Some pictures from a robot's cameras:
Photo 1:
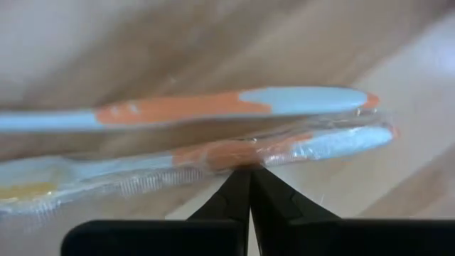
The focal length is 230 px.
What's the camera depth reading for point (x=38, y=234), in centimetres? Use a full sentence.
The z-distance from the camera to point (x=38, y=234) is 8.8 centimeters.

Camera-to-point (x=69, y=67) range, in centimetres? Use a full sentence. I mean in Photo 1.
The z-distance from the camera to point (x=69, y=67) is 6.7 centimeters.

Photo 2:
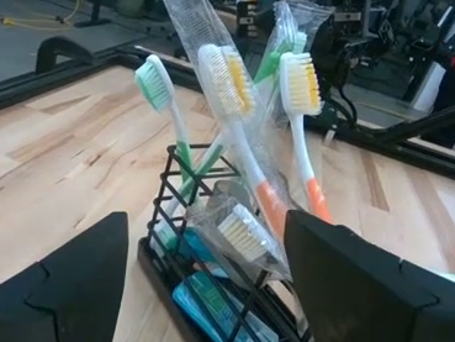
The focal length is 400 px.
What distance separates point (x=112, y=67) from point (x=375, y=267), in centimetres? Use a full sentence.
A string stretched from point (x=112, y=67) to point (x=375, y=267) would measure 72.7 centimeters.

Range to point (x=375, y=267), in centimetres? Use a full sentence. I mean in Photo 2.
Measured from the camera, point (x=375, y=267) is 7.7 centimeters away.

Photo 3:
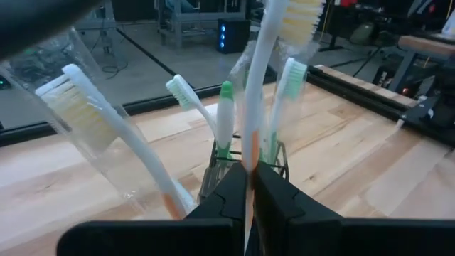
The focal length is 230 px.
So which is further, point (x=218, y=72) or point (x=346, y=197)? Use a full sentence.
Between point (x=218, y=72) and point (x=346, y=197), the more distant from the lens is point (x=218, y=72).

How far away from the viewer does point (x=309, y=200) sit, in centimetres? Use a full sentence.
From where the picture was taken, point (x=309, y=200) is about 6.8 centimeters away.

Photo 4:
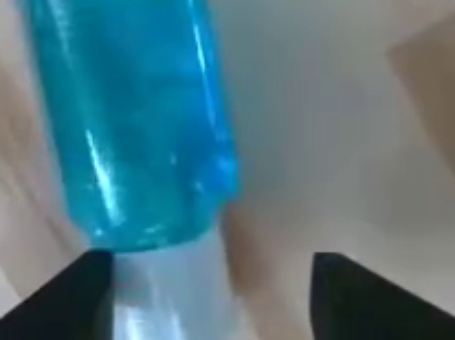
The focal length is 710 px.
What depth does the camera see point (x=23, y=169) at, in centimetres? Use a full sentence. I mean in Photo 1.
Measured from the camera, point (x=23, y=169) is 7.9 centimeters away.

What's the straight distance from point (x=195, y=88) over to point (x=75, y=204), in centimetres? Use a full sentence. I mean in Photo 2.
The distance of point (x=195, y=88) from point (x=75, y=204) is about 44.0 centimeters.

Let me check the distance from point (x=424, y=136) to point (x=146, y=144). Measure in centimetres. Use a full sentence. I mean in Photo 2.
Between point (x=424, y=136) and point (x=146, y=144), the distance is 57.1 centimeters.

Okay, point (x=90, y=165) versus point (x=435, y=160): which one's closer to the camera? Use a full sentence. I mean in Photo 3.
Weighing point (x=90, y=165) against point (x=435, y=160) for camera distance, the nearer is point (x=90, y=165).

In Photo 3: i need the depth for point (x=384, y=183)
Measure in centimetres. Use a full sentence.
Relative to the camera, point (x=384, y=183) sits at a depth of 35.4 centimeters.

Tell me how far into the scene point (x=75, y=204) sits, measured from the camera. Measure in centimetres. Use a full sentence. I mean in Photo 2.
The camera depth at point (x=75, y=204) is 35.3 centimeters.

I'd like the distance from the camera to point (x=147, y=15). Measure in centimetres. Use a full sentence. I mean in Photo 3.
The distance from the camera to point (x=147, y=15) is 441.4 centimeters.

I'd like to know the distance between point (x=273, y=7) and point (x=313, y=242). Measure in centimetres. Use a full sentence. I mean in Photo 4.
The estimated distance from point (x=313, y=242) to point (x=273, y=7) is 3.9 centimeters.

